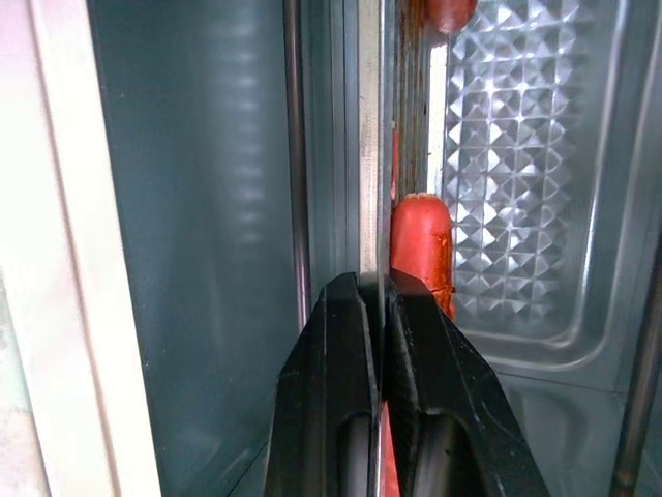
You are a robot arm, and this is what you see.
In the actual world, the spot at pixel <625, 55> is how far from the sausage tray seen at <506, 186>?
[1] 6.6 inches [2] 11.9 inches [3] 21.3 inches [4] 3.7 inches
4

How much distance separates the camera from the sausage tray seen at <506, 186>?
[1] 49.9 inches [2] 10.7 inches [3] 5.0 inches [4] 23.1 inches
2

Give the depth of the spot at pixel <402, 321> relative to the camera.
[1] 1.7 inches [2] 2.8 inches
2

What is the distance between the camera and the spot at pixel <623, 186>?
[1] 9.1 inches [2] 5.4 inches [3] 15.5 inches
1

